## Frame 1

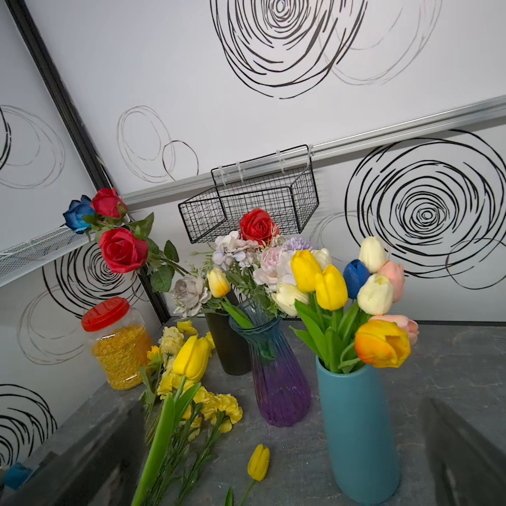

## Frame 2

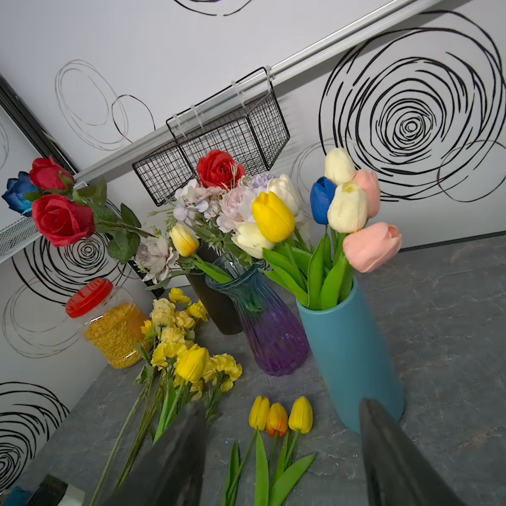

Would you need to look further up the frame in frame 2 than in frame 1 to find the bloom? yes
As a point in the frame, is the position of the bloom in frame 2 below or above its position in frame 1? above
